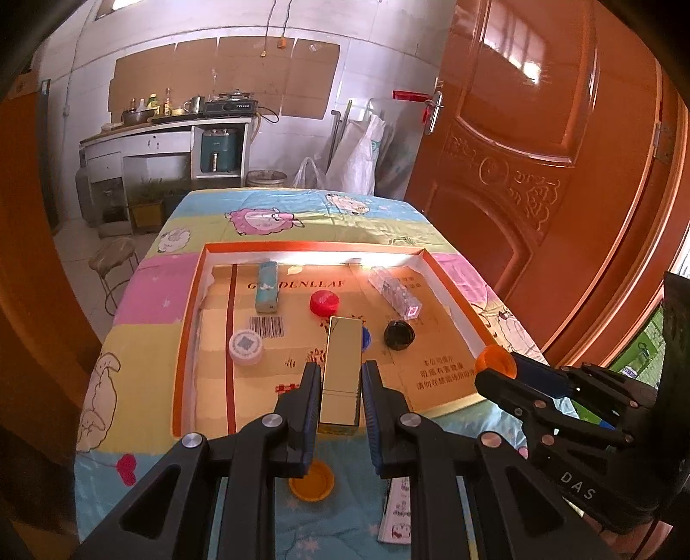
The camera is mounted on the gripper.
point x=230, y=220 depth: 15.7 inches
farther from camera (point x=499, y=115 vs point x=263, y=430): Point x=499, y=115
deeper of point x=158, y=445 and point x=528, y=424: Point x=158, y=445
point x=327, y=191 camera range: 22.6 inches
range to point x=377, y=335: 10.4 inches
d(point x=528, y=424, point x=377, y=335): 7.0 inches
